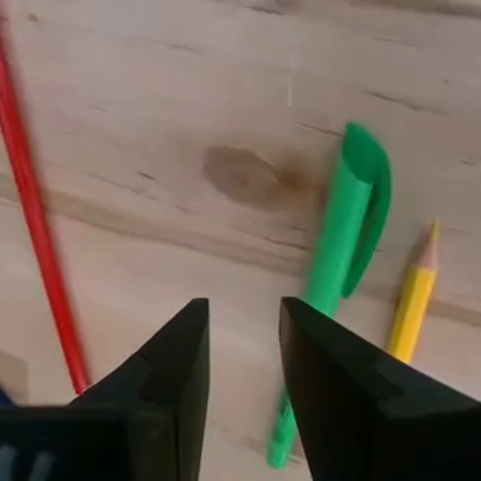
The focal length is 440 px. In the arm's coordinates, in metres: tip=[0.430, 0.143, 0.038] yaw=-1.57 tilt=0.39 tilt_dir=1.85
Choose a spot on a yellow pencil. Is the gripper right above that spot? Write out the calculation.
Yellow pencil: at (413, 306)
Going straight down, the gripper lands at: (285, 249)
Gap right in the image ≈ 0.041 m
Gap up in the image ≈ -0.011 m
Image right, in the arm's axes = (cos(yaw), sin(yaw)) = (cos(-1.57), sin(-1.57)) = (0.001, -1.000)
Image up, in the arm's axes = (-sin(yaw), cos(yaw)) = (1.000, 0.001)
Move = gap right * image right + gap up * image up = 0.041 * (0.001, -1.000) + (-0.011) * (1.000, 0.001) = (-0.011, -0.041) m
Target = tip + move = (0.430, 0.143) + (-0.011, -0.041) = (0.419, 0.102) m
Distance to move = sqrt((-0.011)^2 + (-0.041)^2) = 0.042 m
Lined up (within 0.02 m)? 0.042 >= 0.02, so no
